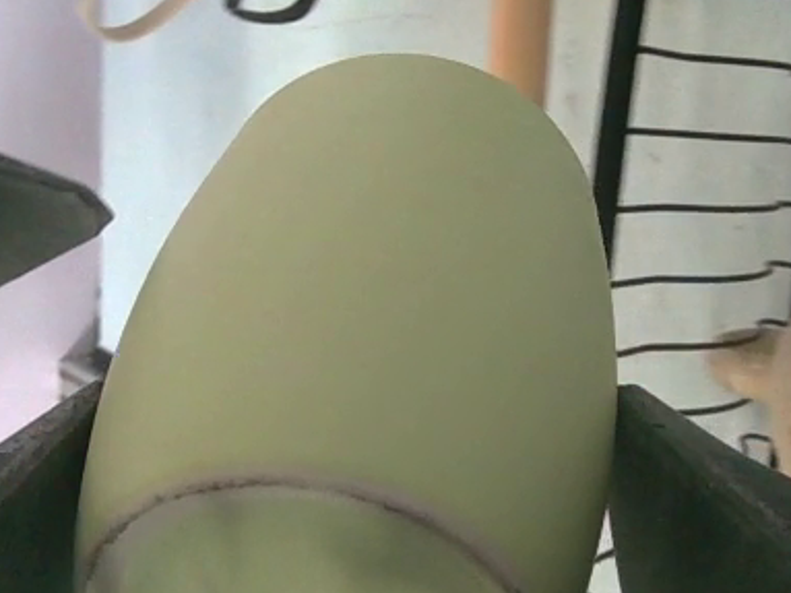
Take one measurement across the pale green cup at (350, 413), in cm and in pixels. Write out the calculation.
Actual size ≈ 6.4 cm
Edges: (115, 361), (607, 470)
Size in pixels = √((607 − 115)² + (470 − 361)²) = 504 px
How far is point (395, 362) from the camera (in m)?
0.101
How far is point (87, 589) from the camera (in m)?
0.104
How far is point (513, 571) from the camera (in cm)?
9.6
